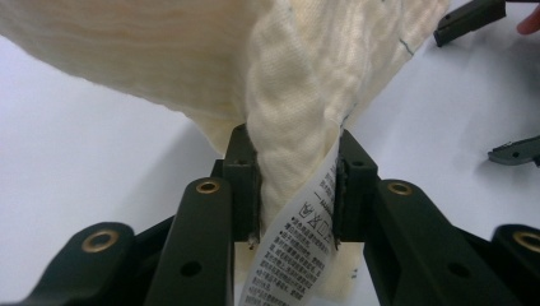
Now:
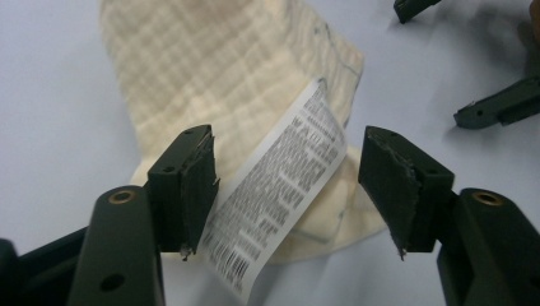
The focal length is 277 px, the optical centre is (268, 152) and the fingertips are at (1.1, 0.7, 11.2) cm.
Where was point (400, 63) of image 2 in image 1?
[435, 90]
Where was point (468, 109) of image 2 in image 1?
[503, 148]
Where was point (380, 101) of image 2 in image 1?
[413, 130]
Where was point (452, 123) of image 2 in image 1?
[484, 156]
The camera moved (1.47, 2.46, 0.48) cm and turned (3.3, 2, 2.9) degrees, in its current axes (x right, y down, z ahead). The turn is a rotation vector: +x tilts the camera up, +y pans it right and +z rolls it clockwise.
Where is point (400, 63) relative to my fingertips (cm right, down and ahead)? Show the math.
In image 1: (435, 90)
Lens distortion: small
Corrected for the turn = (435, 90) rotated by (-3.3, -2, -2.9) degrees = (417, 100)
Parallax in y = 100 - 63 = 37 px
Pixels from centre = 100 - 152 = -52 px
Depth = (focal length * move down - pixels from centre * move ahead) / parallax = (277 * 2.46 - (-52) * 0.48) / 37 = (681.42 - (-24.96)) / 37 = 706.38 / 37 = 19.1 cm
Right of the camera = (x - centre x) * depth / focal length = (400 - 268) * 19.1 / 277 = 9.1 cm
Down from the camera = (y - centre y) * depth / focal length = (63 - 152) * 19.1 / 277 = -6.1 cm
Offset = (right, down, depth) - fingertips = (9.1, -6.1, 19.1) - (1.1, 0.7, 11.2) = (8.0, -6.8, 7.9) cm
Between the fingers? no
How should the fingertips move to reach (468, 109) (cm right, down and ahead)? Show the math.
In image 1: (503, 148)
Lens distortion: small
Corrected for the turn = (503, 148) rotated by (-3.3, -2, -2.9) degrees = (487, 153)
Parallax in y = 153 - 109 = 44 px
Pixels from centre = 153 - 152 = 1 px
Depth = (focal length * move down - pixels from centre * move ahead) / parallax = (277 * 2.46 - 1 * 0.48) / 44 = (681.42 - 0.48) / 44 = 680.94 / 44 = 15.5 cm
Right of the camera = (x - centre x) * depth / focal length = (468 - 268) * 15.5 / 277 = 11.2 cm
Down from the camera = (y - centre y) * depth / focal length = (109 - 152) * 15.5 / 277 = -2.4 cm
Offset = (right, down, depth) - fingertips = (11.2, -2.4, 15.5) - (1.1, 0.7, 11.2) = (10.1, -3.1, 4.3) cm
Between the fingers? no
